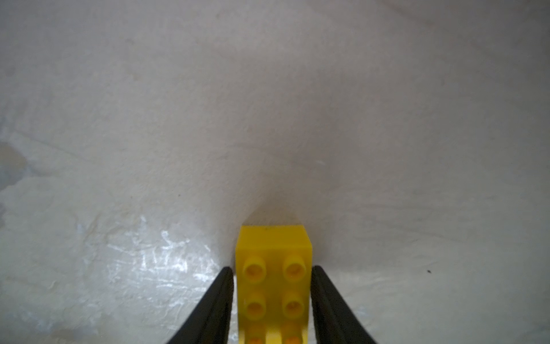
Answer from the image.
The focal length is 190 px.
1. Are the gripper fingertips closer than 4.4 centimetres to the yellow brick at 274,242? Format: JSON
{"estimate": true}
